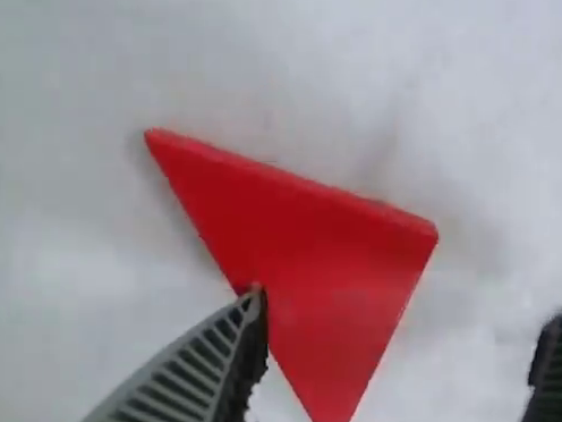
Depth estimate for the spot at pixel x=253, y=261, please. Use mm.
Depth: 122mm.

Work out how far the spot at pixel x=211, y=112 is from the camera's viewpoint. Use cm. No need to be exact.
The spot at pixel x=211, y=112 sits about 12cm away.

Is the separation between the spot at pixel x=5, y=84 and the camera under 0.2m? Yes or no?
yes

